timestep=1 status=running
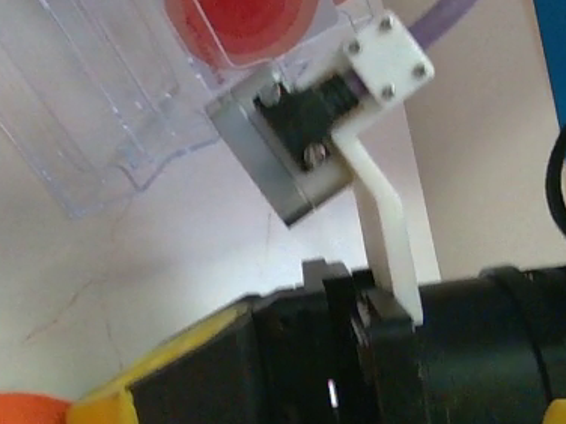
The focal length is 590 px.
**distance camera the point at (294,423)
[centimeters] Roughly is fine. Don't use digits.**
Fifteen centimetres.

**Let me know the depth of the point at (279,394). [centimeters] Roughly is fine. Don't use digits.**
Fifteen centimetres.

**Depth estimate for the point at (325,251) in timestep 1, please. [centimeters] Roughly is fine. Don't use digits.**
Thirty-nine centimetres.

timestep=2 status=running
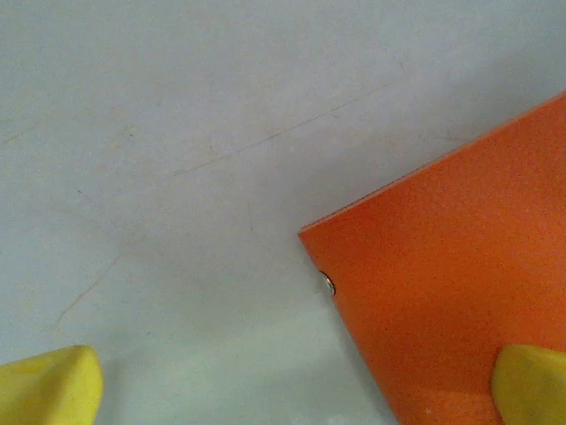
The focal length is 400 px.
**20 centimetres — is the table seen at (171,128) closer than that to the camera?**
Yes.

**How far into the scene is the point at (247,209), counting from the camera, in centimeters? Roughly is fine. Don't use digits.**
Ten centimetres.

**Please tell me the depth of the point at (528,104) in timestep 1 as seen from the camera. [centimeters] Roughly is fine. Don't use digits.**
Sixty-three centimetres.

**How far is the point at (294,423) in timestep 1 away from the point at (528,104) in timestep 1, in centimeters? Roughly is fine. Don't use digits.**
Fifty-seven centimetres.

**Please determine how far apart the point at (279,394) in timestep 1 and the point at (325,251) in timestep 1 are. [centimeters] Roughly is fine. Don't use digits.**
Twenty-four centimetres.

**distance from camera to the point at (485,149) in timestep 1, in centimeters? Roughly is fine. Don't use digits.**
Sixty-six centimetres.

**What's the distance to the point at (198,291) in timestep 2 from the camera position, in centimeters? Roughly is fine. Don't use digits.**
Ten centimetres.

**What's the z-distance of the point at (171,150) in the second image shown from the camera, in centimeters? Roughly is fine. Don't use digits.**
Ten centimetres.

